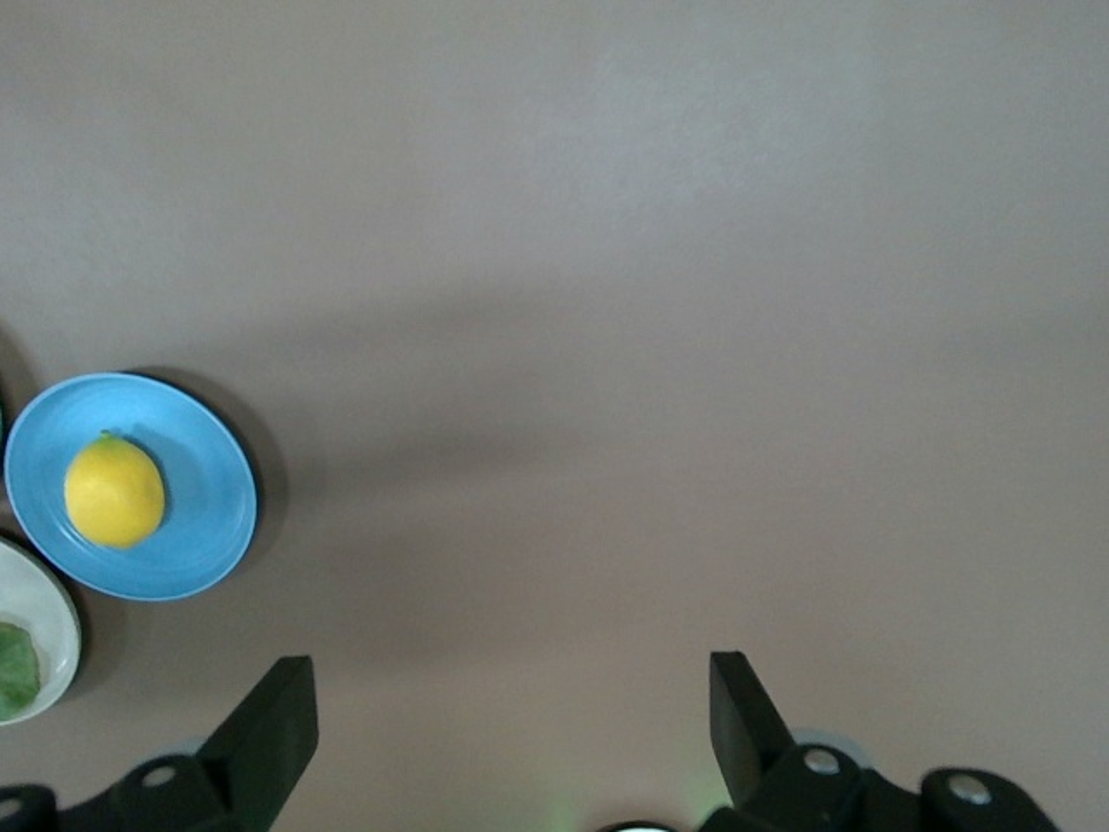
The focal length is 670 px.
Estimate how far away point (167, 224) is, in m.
0.50
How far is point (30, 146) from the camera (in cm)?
48.5
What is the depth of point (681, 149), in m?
0.49
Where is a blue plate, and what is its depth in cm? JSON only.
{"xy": [201, 538], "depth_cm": 56.0}
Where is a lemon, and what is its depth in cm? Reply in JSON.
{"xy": [113, 484], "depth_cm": 49.8}
